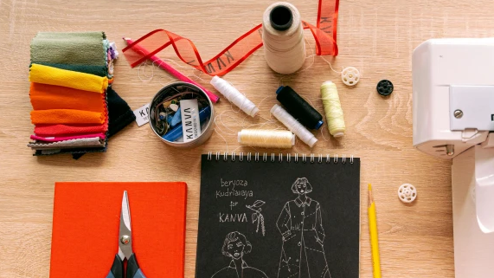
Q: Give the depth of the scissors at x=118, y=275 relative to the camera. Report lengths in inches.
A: 34.0 inches
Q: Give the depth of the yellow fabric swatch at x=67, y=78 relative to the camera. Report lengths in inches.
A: 34.5 inches
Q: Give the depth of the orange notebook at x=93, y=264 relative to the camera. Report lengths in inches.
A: 34.6 inches
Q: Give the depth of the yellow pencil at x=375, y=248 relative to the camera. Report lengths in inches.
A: 34.2 inches
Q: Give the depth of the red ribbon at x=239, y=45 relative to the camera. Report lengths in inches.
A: 35.7 inches
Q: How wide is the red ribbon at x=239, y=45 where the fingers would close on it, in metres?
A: 0.028 metres
